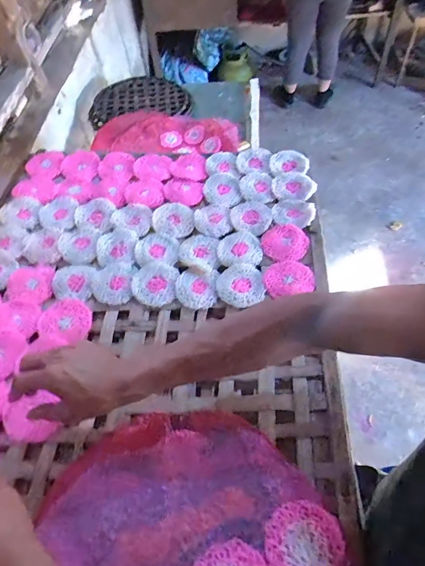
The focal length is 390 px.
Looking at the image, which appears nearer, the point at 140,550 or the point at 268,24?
the point at 140,550

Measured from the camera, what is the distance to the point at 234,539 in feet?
1.384

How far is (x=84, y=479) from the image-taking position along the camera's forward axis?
47.2 cm

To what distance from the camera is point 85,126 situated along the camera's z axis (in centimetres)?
160.9

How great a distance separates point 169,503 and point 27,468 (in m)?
0.191

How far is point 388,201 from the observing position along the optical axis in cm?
195.5

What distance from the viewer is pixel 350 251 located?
6.130 ft

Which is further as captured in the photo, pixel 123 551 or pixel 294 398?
pixel 294 398

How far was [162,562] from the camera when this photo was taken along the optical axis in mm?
413

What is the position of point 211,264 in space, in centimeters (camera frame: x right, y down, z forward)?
(-0.2, -3.0, 65.1)

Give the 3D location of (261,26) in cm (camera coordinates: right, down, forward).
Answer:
(30.1, -158.5, 243.1)

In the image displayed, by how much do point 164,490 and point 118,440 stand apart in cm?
8.6

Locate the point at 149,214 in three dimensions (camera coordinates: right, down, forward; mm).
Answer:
(-115, -125, 721)

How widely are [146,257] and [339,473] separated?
42.4 cm

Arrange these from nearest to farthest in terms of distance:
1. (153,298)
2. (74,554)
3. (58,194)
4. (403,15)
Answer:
(74,554), (153,298), (58,194), (403,15)

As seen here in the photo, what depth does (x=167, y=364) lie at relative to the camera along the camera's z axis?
0.447 m

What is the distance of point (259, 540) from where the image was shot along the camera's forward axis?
418mm

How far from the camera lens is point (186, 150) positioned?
1.317 metres

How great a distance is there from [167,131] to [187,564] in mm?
1272

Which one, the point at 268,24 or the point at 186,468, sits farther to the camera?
the point at 268,24

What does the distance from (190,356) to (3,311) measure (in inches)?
13.22

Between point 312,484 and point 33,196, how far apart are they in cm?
68.6

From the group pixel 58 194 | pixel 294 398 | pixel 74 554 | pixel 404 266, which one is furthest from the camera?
pixel 404 266
